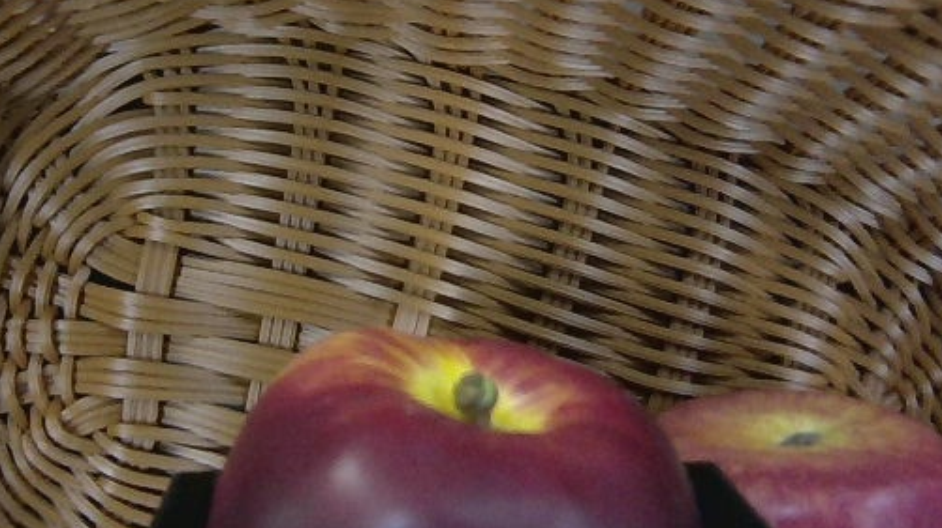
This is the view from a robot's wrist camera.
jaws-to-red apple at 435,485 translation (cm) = left: 0, then up: 2, then back: 4
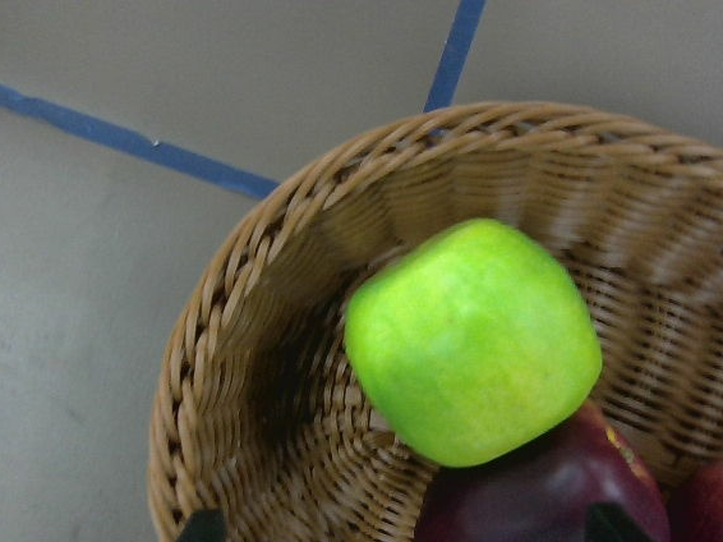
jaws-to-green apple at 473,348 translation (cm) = right: 2, then up: 4, then forward: 2
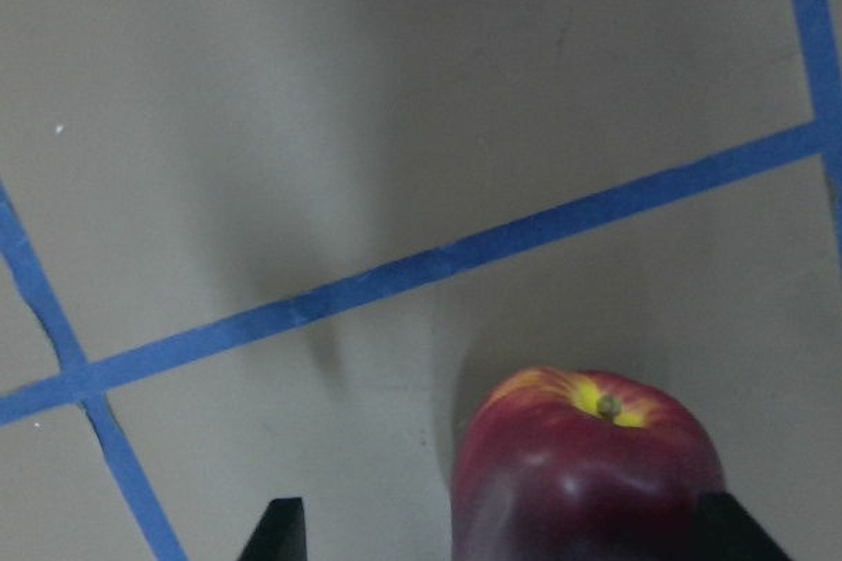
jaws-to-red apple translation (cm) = right: 2, then up: 2, then back: 1
